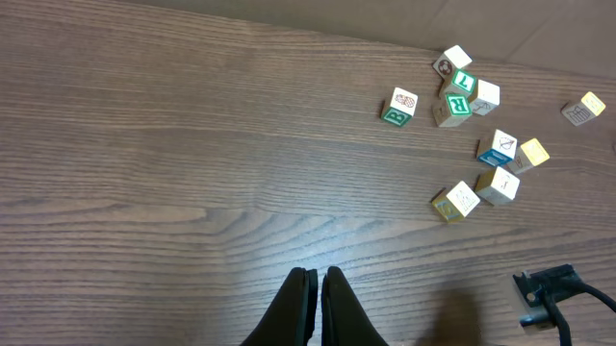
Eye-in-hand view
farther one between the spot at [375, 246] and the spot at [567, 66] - the spot at [567, 66]
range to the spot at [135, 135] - 323 millimetres
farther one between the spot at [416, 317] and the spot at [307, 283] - the spot at [416, 317]
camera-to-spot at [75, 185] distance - 294 millimetres
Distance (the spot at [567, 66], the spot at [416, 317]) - 465 millimetres
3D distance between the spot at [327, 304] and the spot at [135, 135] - 322 millimetres
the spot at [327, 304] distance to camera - 68 millimetres
